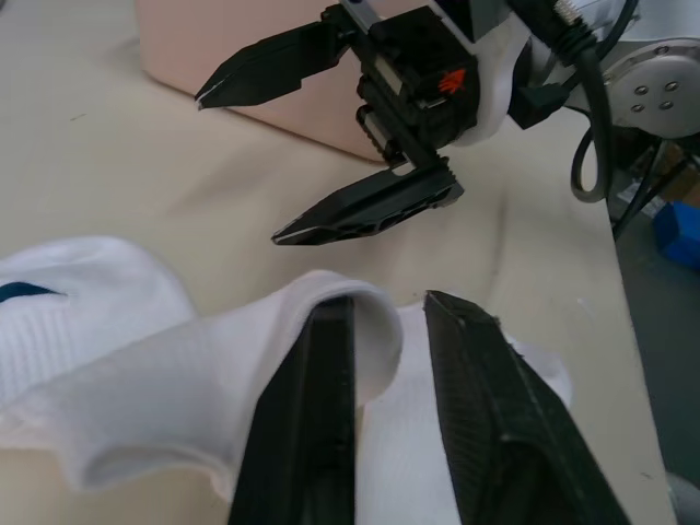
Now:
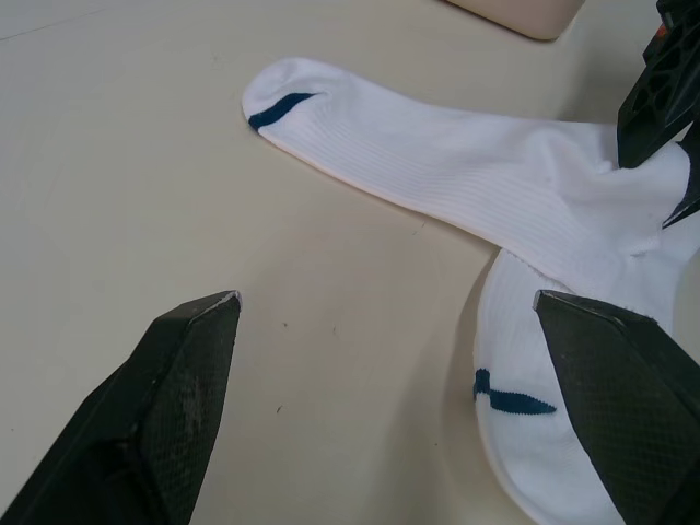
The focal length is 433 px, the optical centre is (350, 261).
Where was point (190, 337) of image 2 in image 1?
on the gripper
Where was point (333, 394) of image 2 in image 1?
out of view
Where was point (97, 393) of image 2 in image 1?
on the gripper
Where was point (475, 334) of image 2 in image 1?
out of view
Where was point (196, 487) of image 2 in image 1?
on the gripper
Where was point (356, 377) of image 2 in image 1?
out of view
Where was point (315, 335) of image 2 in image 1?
out of view
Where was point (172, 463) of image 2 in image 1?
on the gripper
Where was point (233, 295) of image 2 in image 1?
on the gripper
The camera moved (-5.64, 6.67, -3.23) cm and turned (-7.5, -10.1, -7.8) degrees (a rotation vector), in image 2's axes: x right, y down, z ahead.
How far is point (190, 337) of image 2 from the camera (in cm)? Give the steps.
Same point in image 1: it moves with the camera, so can't triangulate
Estimated depth ≈ 7.1 cm
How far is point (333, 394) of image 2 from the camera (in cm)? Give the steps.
Same point in image 1: out of view, so can't triangulate
Estimated depth ≈ 14.0 cm
